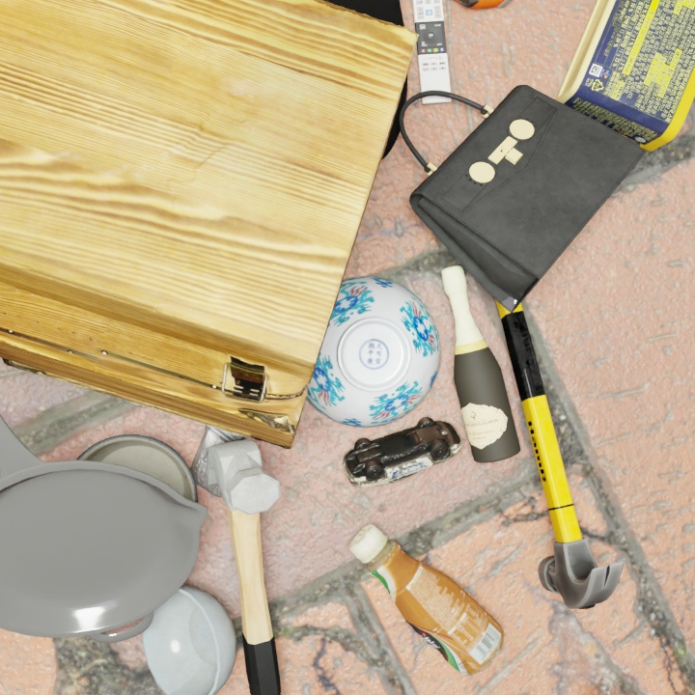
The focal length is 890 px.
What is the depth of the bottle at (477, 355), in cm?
83.0
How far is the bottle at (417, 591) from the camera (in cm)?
82.5
